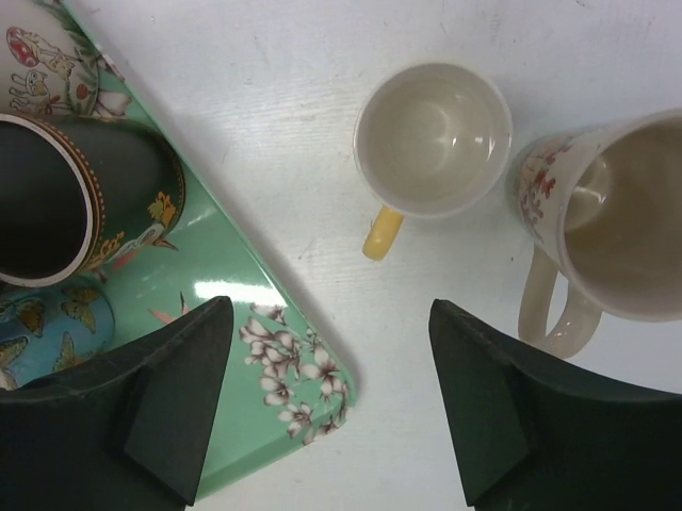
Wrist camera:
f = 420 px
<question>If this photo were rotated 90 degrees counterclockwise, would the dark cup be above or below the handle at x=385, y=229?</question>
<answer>below</answer>
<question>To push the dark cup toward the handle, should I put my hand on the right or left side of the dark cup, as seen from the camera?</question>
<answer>left</answer>
